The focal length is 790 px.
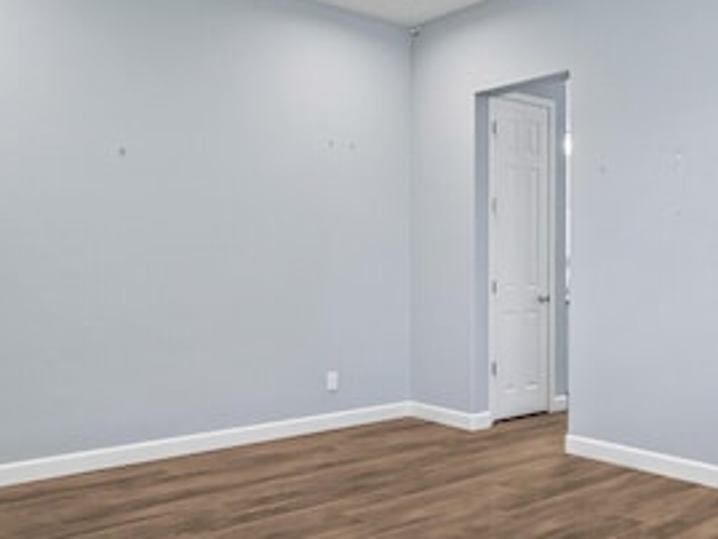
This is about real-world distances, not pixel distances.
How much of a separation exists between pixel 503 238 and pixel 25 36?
3360 mm

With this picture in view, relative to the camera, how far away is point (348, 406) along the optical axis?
6.04m

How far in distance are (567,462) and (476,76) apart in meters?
2.84

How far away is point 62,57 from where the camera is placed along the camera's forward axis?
4.91 meters

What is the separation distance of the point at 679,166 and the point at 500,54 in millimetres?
1759

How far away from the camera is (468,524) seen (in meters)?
3.66

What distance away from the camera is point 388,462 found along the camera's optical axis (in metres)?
4.89

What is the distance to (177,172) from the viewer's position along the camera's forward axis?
5295mm

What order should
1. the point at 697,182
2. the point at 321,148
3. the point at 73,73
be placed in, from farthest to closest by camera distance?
1. the point at 321,148
2. the point at 73,73
3. the point at 697,182

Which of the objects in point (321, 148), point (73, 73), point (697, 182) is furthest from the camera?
point (321, 148)

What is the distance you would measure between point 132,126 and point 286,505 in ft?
8.23

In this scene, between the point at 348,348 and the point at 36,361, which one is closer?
the point at 36,361

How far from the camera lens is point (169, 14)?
17.3 ft

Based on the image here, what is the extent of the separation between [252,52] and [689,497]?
13.1 ft

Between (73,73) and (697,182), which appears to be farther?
(73,73)

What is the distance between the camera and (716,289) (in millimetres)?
4072

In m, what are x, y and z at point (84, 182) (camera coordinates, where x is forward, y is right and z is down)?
(4.97, -1.55, -0.51)

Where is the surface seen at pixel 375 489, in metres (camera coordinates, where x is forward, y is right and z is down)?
(4.33, 0.11, 1.19)

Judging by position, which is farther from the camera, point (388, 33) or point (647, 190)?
point (388, 33)

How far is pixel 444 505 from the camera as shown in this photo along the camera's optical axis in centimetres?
397

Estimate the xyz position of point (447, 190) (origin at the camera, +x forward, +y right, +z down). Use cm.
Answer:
(605, 71, -60)

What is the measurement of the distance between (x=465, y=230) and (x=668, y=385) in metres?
2.07

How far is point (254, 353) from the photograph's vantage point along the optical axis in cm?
559
